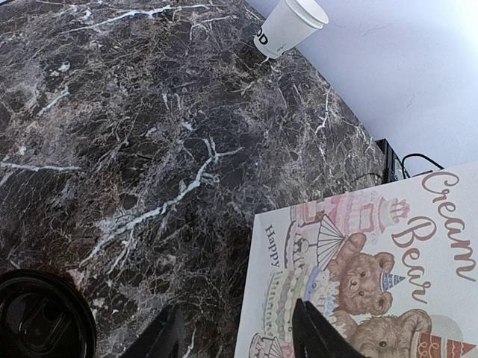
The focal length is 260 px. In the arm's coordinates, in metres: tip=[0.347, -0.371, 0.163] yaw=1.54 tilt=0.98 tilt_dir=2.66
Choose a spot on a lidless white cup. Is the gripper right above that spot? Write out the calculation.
Lidless white cup: at (294, 19)
Going straight down, the gripper lands at: (150, 298)
Gap right in the image ≈ 0.144 m
Gap up in the image ≈ 0.390 m
Image right, in the arm's axes = (cos(yaw), sin(yaw)) = (cos(1.54), sin(1.54)) = (0.031, 1.000)
Image up, in the arm's axes = (-sin(yaw), cos(yaw)) = (-1.000, 0.031)
Move = gap right × image right + gap up × image up = 0.144 × (0.031, 1.000) + 0.390 × (-1.000, 0.031) = (-0.386, 0.156) m
Target = tip + move = (0.347, -0.371) + (-0.386, 0.156) = (-0.039, -0.215) m
Distance to move = √((-0.386)² + 0.156²) = 0.416 m
Lined up (within 0.02 m)? 0.416 ≥ 0.02, so no
